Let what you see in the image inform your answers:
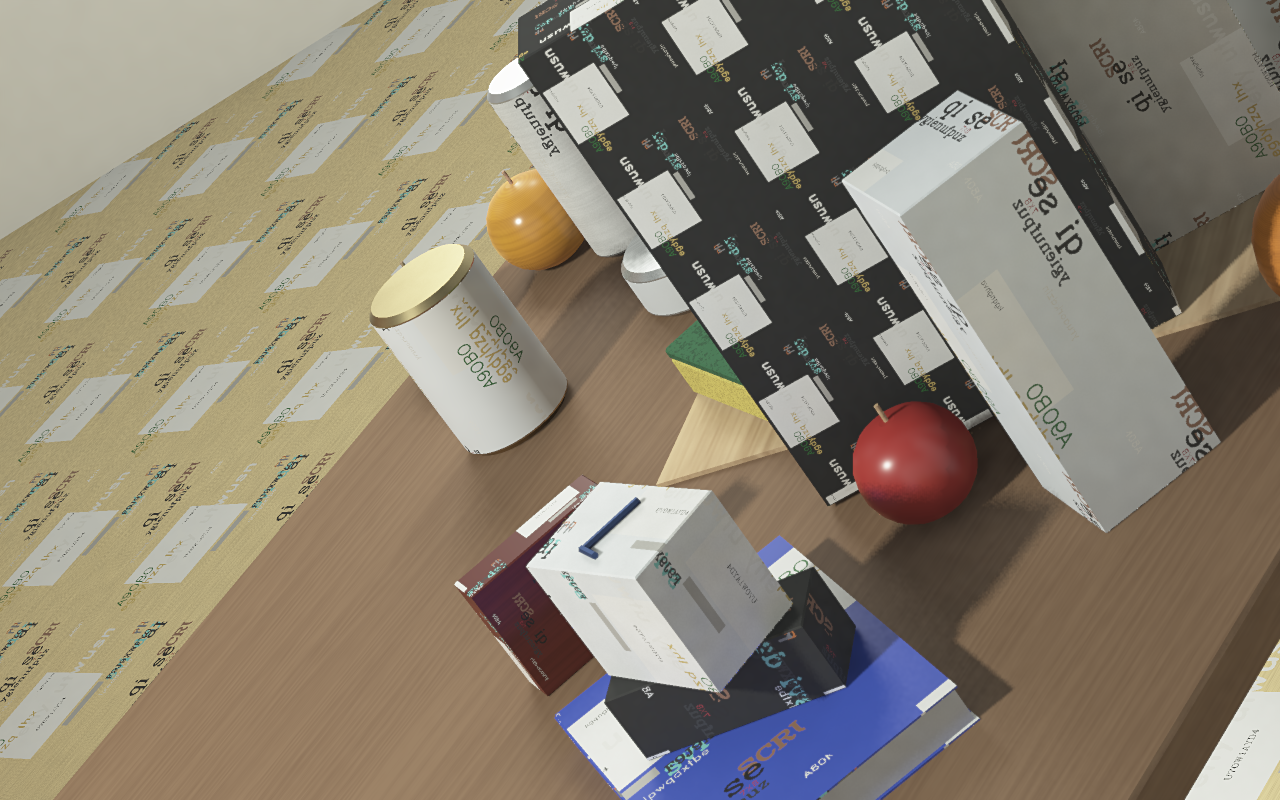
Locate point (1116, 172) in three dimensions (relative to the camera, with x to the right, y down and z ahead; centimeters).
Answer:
(24.2, -11.5, 163.3)

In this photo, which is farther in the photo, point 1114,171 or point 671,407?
point 671,407

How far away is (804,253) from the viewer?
5.154 feet

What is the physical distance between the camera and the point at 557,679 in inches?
65.15

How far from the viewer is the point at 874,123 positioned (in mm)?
1539

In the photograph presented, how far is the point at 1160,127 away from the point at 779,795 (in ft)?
1.377

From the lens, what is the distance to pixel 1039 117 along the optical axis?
1540mm

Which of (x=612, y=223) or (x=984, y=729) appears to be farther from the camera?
(x=612, y=223)

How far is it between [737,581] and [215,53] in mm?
3885

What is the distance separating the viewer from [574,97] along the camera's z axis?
1.528 metres

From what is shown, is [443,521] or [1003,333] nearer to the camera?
[1003,333]

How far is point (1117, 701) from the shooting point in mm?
1379

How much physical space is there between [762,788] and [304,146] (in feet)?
11.427

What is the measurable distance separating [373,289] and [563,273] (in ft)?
7.144

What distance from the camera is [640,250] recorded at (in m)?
1.938

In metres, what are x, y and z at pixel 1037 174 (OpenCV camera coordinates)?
(0.175, -0.099, 1.418)

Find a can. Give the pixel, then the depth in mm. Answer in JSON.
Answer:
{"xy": [468, 349], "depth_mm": 1873}

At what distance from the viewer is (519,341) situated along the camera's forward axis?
189.3 cm
